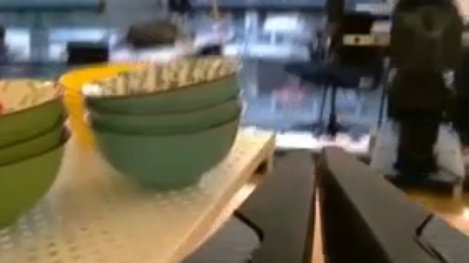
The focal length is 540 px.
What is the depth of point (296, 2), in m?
3.487
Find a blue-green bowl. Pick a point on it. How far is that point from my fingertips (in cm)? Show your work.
Where the fingertips would meet: at (317, 175), depth: about 11.0 cm
Blue-green bowl: at (165, 160), depth: about 36.2 cm
Forward = object depth - fingertip depth = 36.2 - 11.0 = 25.2 cm
Right of the fingertips: about -7.9 cm
Down from the fingertips: about 3.4 cm
Straight-line distance = sqrt(forward^2 + right^2 + down^2) = sqrt(25.2^2 + (-7.9)^2 + 3.4^2) = 26.6 cm
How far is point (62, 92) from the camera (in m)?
0.357
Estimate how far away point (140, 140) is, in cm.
35.2
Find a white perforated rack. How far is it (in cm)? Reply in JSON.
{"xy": [108, 230], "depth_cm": 33.6}
